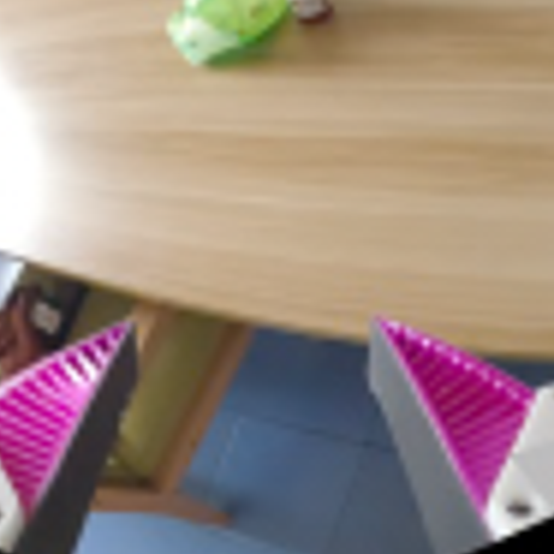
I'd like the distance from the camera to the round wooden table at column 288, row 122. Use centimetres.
57.6
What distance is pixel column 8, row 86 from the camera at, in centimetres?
83.9
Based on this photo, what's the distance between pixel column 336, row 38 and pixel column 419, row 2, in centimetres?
12.7
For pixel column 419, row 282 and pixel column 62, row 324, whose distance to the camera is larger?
pixel column 62, row 324
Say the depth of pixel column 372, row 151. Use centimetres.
52.1
